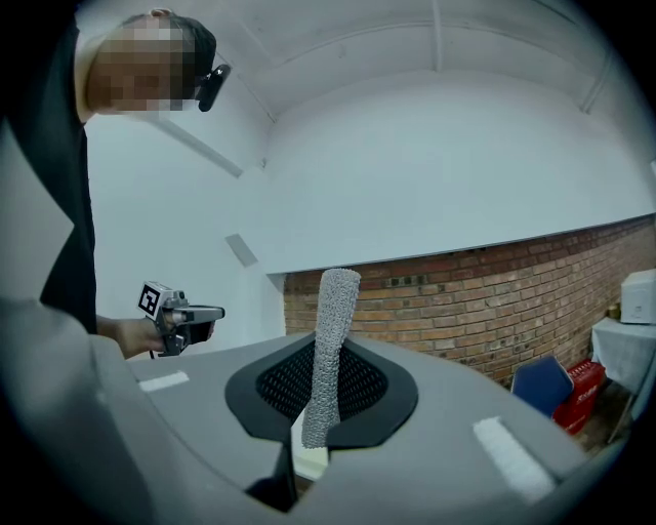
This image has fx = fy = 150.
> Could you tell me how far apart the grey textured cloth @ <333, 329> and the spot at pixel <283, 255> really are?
I get 88.7 cm.
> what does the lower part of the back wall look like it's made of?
it looks like it's made of bricks.
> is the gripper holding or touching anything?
it seems to have a long, grey, bumpy-textured item between its black jaws.
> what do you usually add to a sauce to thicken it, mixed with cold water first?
cornstarch
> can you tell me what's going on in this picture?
it's a wide fisheye view of a room with a person on the left holding a handheld device with a black and white marker, a grey textured item standing up in the middle, and a white and brick wall behind.
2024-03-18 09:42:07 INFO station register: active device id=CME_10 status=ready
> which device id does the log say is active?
the active device id is CME_10.
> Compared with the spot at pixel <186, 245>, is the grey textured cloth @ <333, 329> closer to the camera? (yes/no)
yes
